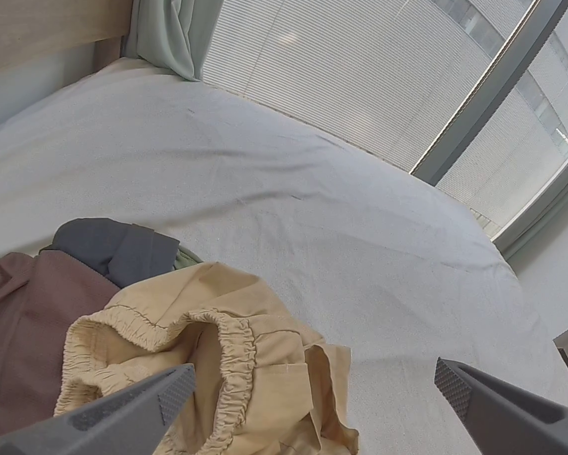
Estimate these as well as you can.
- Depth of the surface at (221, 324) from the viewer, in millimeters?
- The camera is 165 mm from the surface at (221, 324).
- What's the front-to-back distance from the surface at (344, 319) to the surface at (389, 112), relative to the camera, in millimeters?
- Roughly 800 mm farther from the camera.
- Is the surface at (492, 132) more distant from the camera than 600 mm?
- yes
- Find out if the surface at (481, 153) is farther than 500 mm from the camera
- yes
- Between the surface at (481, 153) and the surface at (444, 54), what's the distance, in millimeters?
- Estimated: 614 mm.
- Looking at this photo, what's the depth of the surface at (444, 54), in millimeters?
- Looks like 975 mm.
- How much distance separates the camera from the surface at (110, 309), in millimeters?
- Maybe 200 mm.
